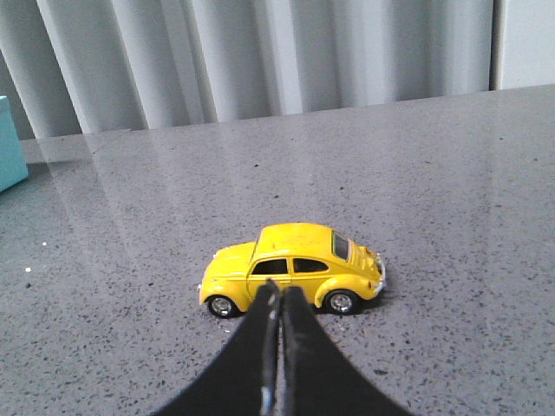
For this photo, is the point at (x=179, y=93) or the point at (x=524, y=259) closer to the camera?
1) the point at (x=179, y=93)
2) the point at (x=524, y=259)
2
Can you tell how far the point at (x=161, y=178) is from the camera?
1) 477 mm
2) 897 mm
1
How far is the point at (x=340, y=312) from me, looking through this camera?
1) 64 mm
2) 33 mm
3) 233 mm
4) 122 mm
3
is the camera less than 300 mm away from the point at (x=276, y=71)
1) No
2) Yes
1
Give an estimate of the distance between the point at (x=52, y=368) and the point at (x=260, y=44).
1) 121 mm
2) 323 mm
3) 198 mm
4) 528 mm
4
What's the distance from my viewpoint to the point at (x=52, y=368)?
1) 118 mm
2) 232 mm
2
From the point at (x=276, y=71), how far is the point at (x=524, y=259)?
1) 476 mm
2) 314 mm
1
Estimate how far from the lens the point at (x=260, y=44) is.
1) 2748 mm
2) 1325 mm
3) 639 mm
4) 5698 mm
3
